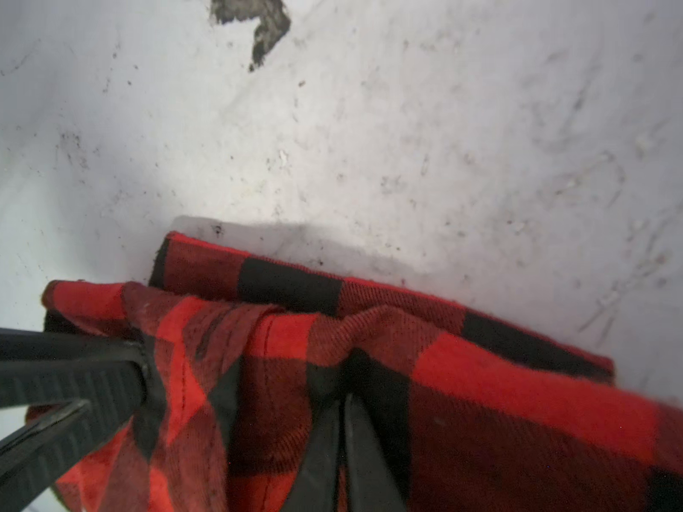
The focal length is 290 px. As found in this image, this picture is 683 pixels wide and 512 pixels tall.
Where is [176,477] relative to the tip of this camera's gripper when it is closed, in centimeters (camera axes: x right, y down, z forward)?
(-5.5, 2.3, 0.4)

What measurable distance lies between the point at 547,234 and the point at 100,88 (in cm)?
18.1

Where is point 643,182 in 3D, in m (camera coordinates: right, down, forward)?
(0.070, -0.016, 0.066)

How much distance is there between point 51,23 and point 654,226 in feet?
0.770

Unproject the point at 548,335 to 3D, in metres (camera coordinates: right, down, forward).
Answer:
(0.058, 0.021, 0.081)

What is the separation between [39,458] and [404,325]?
0.115 metres

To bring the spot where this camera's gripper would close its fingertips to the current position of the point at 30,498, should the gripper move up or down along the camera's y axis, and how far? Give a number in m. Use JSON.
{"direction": "down", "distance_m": 0.021}

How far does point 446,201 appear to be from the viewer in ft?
0.271

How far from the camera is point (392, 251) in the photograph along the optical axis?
0.092 meters

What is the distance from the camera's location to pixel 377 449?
71 millimetres

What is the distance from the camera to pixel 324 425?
0.079 m

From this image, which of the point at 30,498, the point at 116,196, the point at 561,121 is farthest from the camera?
the point at 116,196

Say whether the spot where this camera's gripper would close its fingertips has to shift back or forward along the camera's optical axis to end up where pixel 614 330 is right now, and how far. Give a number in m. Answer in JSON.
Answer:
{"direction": "back", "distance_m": 0.021}

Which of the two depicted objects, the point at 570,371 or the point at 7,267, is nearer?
the point at 570,371

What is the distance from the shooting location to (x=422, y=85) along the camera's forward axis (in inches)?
3.08

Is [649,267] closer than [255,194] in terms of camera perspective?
Yes

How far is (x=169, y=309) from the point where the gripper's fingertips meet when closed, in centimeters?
6.7

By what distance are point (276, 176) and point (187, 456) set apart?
0.304ft

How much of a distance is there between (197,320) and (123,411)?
4.5 centimetres

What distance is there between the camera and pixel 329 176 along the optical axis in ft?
0.310

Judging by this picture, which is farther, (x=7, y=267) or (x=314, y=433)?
(x=7, y=267)

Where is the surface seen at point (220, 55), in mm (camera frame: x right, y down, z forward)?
(-43, -66, 100)

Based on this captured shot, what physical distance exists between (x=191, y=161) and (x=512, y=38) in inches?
4.46

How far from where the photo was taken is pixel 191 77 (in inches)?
4.19

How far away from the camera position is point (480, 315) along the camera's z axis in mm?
84

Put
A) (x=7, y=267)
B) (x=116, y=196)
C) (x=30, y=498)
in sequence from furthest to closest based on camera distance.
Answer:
(x=7, y=267) → (x=116, y=196) → (x=30, y=498)

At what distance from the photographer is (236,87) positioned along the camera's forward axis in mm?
100
